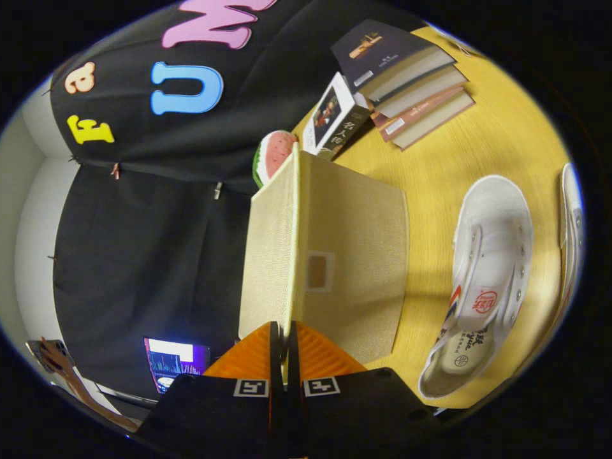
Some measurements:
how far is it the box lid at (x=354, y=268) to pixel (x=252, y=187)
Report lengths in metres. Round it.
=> 1.07 metres
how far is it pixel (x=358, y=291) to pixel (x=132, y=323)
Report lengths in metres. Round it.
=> 1.31 metres
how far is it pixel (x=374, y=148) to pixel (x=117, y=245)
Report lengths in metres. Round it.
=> 1.33 metres
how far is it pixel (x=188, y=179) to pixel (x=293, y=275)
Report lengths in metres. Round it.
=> 1.22 metres
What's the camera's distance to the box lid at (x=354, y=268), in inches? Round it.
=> 7 inches
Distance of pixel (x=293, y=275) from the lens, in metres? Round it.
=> 0.15 metres
